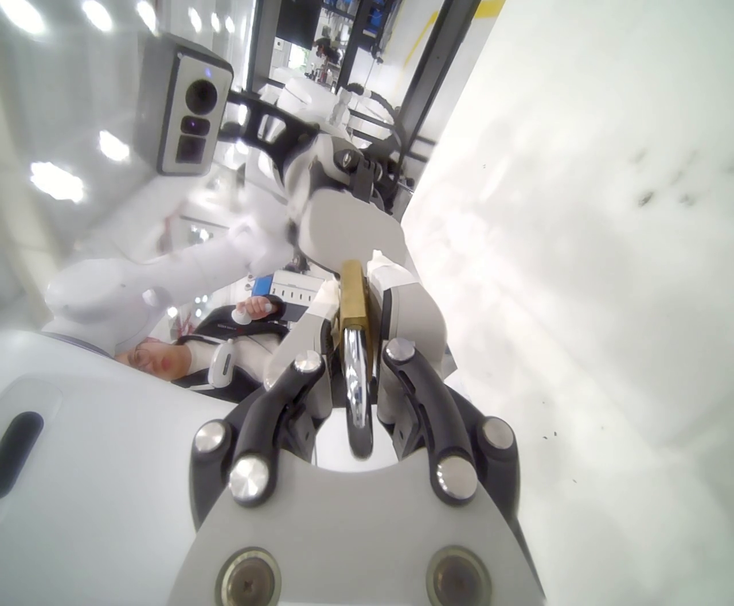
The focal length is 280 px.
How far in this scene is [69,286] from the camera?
321 mm

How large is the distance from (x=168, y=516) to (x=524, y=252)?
40.3cm

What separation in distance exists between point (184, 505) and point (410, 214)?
1.785ft

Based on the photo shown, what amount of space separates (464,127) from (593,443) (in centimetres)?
43.1

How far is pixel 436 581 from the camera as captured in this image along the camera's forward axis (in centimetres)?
4.4

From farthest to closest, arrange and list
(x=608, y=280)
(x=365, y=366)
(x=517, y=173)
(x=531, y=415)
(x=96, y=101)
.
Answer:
(x=96, y=101)
(x=517, y=173)
(x=531, y=415)
(x=608, y=280)
(x=365, y=366)

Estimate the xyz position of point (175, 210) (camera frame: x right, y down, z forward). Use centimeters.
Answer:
(-294.9, -129.1, 421.4)

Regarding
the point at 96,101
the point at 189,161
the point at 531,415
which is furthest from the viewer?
the point at 96,101

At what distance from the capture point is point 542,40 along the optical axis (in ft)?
0.921

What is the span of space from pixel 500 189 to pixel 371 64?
14.293ft

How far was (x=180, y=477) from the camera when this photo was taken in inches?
9.73

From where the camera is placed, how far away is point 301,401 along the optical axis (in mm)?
77

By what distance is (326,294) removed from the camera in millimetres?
127

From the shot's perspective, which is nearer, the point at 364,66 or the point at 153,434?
the point at 153,434

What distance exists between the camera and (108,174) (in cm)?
336.5

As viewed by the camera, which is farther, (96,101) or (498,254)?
(96,101)

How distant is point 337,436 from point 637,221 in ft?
1.141

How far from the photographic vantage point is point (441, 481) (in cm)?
5.7

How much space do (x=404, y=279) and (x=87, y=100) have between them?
14.943 ft

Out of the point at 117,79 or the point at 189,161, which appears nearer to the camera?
the point at 189,161

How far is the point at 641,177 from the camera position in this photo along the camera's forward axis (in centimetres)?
17.4

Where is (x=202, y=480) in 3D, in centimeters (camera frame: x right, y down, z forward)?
(-3.8, 4.4, 6.3)

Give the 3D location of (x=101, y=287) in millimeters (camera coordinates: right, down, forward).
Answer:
(-335, -6, 334)
